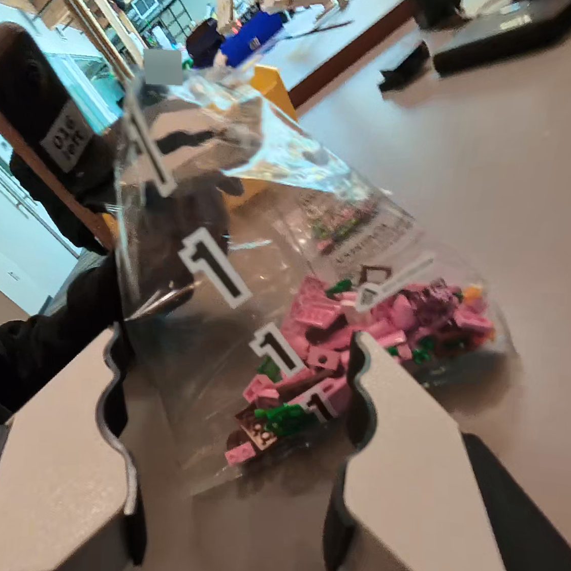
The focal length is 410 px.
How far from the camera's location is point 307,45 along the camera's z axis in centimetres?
111.5

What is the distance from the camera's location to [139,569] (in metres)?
0.198

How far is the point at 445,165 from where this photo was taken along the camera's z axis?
372 millimetres

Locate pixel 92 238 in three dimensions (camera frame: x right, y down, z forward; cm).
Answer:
(-113.6, -24.8, 235.7)

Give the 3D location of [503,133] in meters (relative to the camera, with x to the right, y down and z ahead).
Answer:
(0.160, -0.106, 0.360)

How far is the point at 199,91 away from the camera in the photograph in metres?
0.172

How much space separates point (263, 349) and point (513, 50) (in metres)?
0.424

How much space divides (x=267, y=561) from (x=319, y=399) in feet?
0.264

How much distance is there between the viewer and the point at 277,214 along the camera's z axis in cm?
16.6

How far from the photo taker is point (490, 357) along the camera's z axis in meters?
0.199

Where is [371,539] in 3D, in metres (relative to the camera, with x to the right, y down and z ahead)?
(0.014, 0.042, 0.062)

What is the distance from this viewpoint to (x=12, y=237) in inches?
175.63

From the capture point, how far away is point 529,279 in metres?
0.233

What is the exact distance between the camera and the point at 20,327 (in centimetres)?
46.2

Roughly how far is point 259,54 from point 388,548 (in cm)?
181.2

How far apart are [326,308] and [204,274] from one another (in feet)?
0.183
